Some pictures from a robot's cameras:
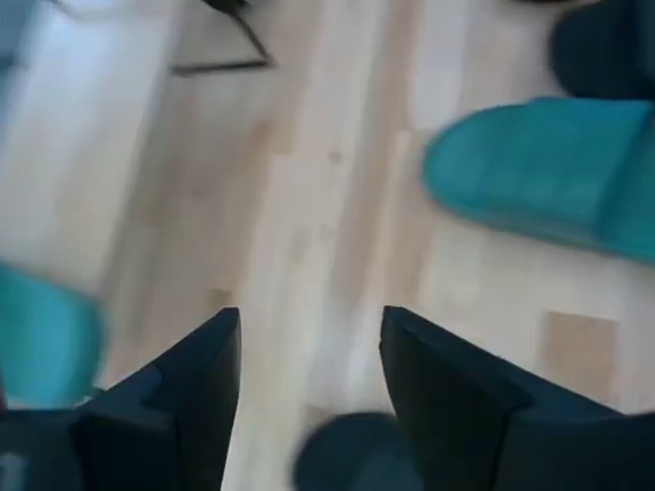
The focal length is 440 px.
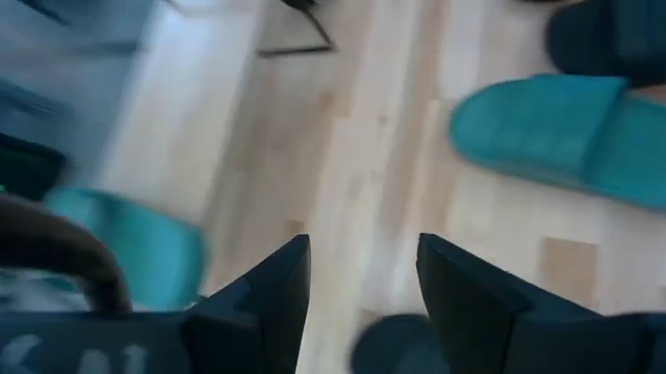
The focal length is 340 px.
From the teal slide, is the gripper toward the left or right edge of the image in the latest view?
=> left
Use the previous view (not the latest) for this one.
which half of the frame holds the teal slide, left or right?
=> right
